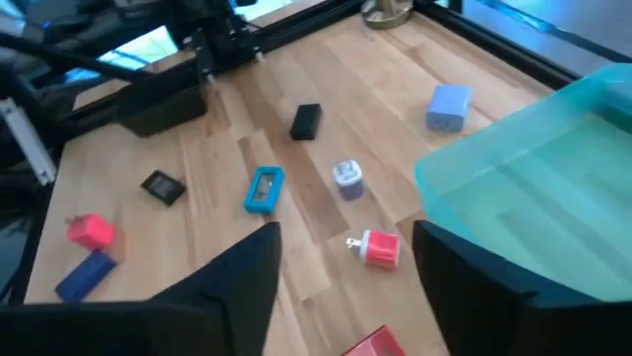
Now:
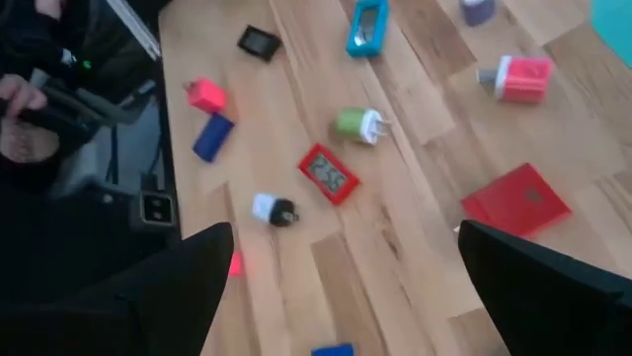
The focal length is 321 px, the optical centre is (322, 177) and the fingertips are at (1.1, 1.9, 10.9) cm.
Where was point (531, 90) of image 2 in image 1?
[385, 259]
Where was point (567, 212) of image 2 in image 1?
out of view
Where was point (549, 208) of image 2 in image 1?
out of view
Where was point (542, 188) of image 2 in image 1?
[395, 348]
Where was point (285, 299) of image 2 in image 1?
out of view
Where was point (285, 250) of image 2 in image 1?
out of view
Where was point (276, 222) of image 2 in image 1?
out of view
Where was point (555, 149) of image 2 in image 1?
[407, 312]
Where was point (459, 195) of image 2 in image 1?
[331, 355]
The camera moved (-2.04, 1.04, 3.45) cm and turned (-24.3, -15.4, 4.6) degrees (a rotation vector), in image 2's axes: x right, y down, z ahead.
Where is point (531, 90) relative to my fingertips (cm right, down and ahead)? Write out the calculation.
In image 1: (385, 259)
Lens distortion: small
With the camera's turn undone = (385, 259) rotated by (24.3, 15.4, -4.6) degrees = (483, 111)
Shift in x = 483 - 531 = -48 px
Pixels from centre = 483 - 322 = 161 px
Depth = (focal length * move right - pixels from centre * move ahead) / shift = (321 * (-2.04) - 161 * 3.45) / (-48) = (-654.84 - 555.45) / (-48) = -1210.29 / (-48) = 25.2 cm
Right of the camera: about 16.6 cm
Down from the camera: about -6.9 cm
From the fingertips = (right, down, depth) - fingertips = (16.6, -6.9, 25.2) - (1.1, 1.9, 10.9) = (15.5, -8.8, 14.3) cm
If I closed now, would that point be between the fingertips? no
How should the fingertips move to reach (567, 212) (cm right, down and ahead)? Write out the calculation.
In image 1: out of view, so can't triangulate
Depth: about 21.6 cm
Right of the camera: about 16.7 cm
Down from the camera: about 2.4 cm
From the fingertips = (right, down, depth) - fingertips = (16.7, 2.4, 21.6) - (1.1, 1.9, 10.9) = (15.6, 0.5, 10.7) cm
If I closed now, would that point be between the fingertips? no
